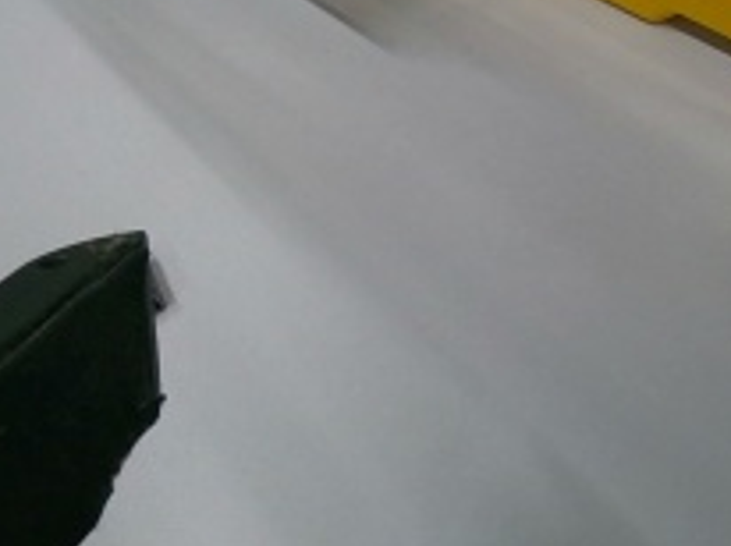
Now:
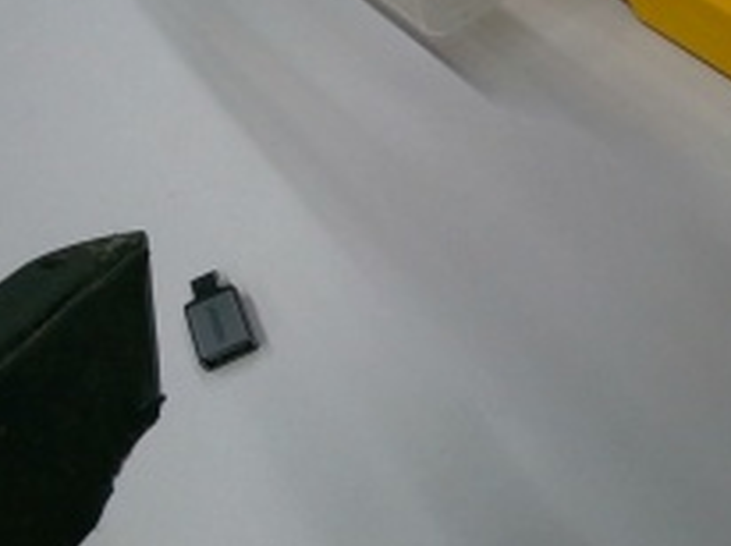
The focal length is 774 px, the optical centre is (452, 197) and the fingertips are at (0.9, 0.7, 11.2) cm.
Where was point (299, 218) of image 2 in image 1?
[219, 195]
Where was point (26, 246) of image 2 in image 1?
out of view
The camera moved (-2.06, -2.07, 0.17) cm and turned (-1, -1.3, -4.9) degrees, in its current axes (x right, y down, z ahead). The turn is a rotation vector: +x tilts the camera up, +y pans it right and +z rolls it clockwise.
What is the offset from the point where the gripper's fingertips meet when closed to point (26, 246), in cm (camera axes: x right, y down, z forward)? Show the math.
Match in image 1: out of view, so can't triangulate
Depth by eye ~ 22.5 cm
Right of the camera = (x - centre x) * depth / focal length = (26 - 452) * 22.5 / 774 = -12.4 cm
Down from the camera = (y - centre y) * depth / focal length = (246 - 197) * 22.5 / 774 = 1.4 cm
Offset = (right, down, depth) - fingertips = (-12.4, 1.4, 22.5) - (0.9, 0.7, 11.2) = (-13.3, 0.7, 11.3) cm
Between the fingers? no
